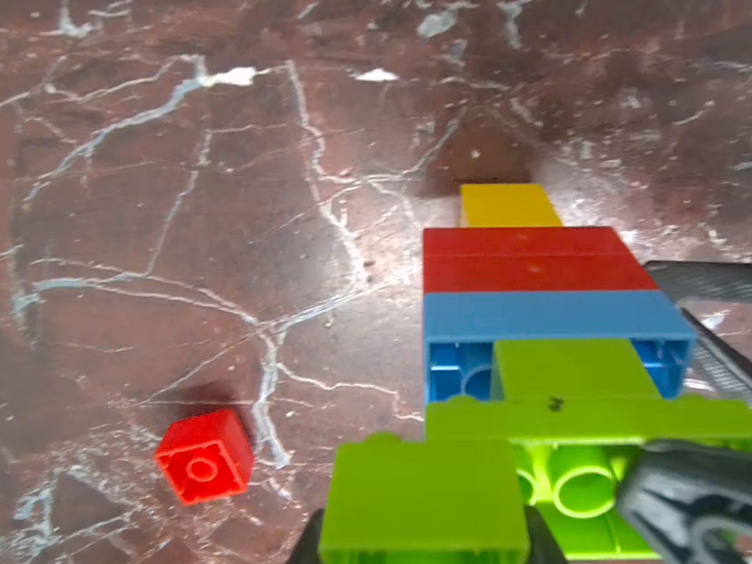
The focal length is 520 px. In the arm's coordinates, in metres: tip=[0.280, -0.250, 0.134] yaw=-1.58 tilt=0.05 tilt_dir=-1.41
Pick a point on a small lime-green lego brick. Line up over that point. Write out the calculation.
Small lime-green lego brick: pixel (422, 546)
Where the gripper would land: (426, 529)
Offset right in the image: about -0.001 m
Offset up in the image: about 0.014 m (measured parallel to the ground, though from here the point appears below the landing spot)
Image right, in the arm's axes = (cos(yaw), sin(yaw)) = (cos(-1.58), sin(-1.58)) = (-0.009, -1.000)
Image up, in the arm's axes = (-sin(yaw), cos(yaw)) = (1.000, -0.009)
Move = offset right * image right + offset up * image up = -0.001 * (-0.009, -1.000) + 0.014 * (1.000, -0.009) = (0.014, 0.001) m
New position = tip + move = (0.280, -0.250) + (0.014, 0.001) = (0.294, -0.249) m
Distance to move = sqrt(0.014^2 + 0.001^2) = 0.014 m
Lined up before the move (within 0.02 m)? 0.014 < 0.02, so yes
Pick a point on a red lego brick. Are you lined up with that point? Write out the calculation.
Red lego brick: pixel (207, 459)
Where the gripper would land: (426, 529)
Offset right in the image: about -0.093 m
Offset up in the image: about -0.103 m (measured parallel to the ground, though from here the point appears above the landing spot)
Image right, in the arm's axes = (cos(yaw), sin(yaw)) = (cos(-1.58), sin(-1.58)) = (-0.009, -1.000)
Image up, in the arm's axes = (-sin(yaw), cos(yaw)) = (1.000, -0.009)
Move = offset right * image right + offset up * image up = -0.093 * (-0.009, -1.000) + (-0.103) * (1.000, -0.009) = (-0.102, 0.094) m
New position = tip + move = (0.280, -0.250) + (-0.102, 0.094) = (0.178, -0.156) m
Distance to move = sqrt((-0.102)^2 + 0.094^2) = 0.139 m
Lined up (within 0.02 m)? 0.139 >= 0.02, so no
